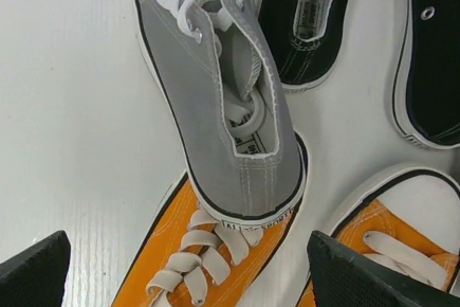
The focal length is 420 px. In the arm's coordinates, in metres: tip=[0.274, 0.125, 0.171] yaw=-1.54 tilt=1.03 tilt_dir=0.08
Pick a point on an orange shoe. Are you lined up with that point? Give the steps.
Orange shoe: pixel (195, 266)
Spot straight below the gripper: (203, 245)
Offset right in the image ≈ -0.005 m
Offset up in the image ≈ -0.012 m
Image right, in the arm's axes = (cos(yaw), sin(yaw)) = (cos(-1.54), sin(-1.54)) = (0.031, -1.000)
Image up, in the arm's axes = (-sin(yaw), cos(yaw)) = (1.000, 0.031)
Move = offset right · image right + offset up · image up = -0.005 · (0.031, -1.000) + (-0.012) · (1.000, 0.031) = (-0.012, 0.005) m
Target = tip + move = (0.274, 0.125) + (-0.012, 0.005) = (0.262, 0.130) m
Distance to move = √((-0.012)² + 0.005²) = 0.013 m
Lined up (within 0.02 m)? 0.013 < 0.02, so yes
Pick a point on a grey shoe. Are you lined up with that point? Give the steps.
Grey shoe: pixel (206, 52)
Spot straight below the gripper: (203, 245)
Offset right in the image ≈ 0.005 m
Offset up in the image ≈ 0.109 m
Image right, in the arm's axes = (cos(yaw), sin(yaw)) = (cos(-1.54), sin(-1.54)) = (0.031, -1.000)
Image up, in the arm's axes = (-sin(yaw), cos(yaw)) = (1.000, 0.031)
Move = offset right · image right + offset up · image up = 0.005 · (0.031, -1.000) + 0.109 · (1.000, 0.031) = (0.109, -0.002) m
Target = tip + move = (0.274, 0.125) + (0.109, -0.002) = (0.383, 0.123) m
Distance to move = √(0.109² + (-0.002)²) = 0.109 m
Lined up (within 0.02 m)? 0.109 ≥ 0.02, so no
